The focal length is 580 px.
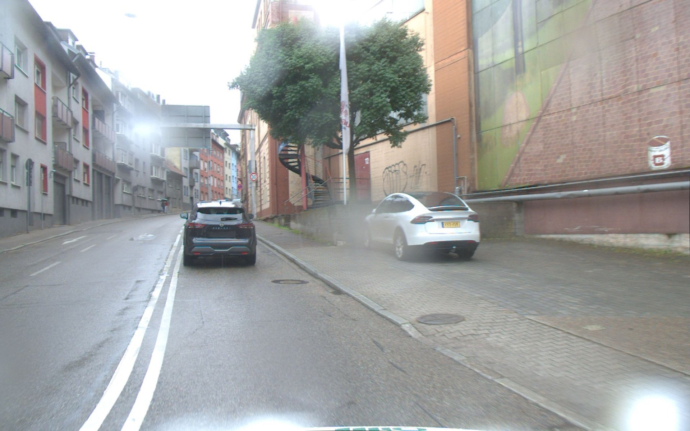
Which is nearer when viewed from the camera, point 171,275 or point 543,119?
point 171,275

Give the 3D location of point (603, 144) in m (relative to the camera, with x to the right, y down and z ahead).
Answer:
(7.86, -2.02, 18.08)

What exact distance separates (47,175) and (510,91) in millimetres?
26148

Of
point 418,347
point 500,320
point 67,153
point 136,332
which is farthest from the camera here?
point 67,153

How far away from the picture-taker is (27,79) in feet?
96.7

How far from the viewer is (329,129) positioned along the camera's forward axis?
815 inches

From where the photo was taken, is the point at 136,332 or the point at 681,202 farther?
the point at 681,202

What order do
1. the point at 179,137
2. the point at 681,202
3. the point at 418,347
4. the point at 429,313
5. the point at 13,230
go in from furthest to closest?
the point at 179,137 > the point at 13,230 > the point at 681,202 > the point at 429,313 > the point at 418,347

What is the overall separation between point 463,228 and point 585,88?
7.88 meters

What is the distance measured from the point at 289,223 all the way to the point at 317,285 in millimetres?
19451

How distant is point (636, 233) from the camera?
16.7 meters

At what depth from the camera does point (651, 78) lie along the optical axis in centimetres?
1653

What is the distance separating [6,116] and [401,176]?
18.5 metres

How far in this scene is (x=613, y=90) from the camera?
17713 mm

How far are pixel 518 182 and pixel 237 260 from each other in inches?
468

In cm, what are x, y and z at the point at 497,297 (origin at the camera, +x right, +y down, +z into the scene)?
(251, 139, 987)

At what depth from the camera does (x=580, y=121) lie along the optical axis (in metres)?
18.8

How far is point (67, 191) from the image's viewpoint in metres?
38.6

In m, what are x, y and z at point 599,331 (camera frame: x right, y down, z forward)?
(3.16, 1.45, 7.35)

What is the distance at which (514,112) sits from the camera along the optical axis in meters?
21.6

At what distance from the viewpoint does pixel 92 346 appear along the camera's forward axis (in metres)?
6.70

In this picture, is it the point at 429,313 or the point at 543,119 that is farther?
the point at 543,119

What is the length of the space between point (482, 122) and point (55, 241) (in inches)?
781
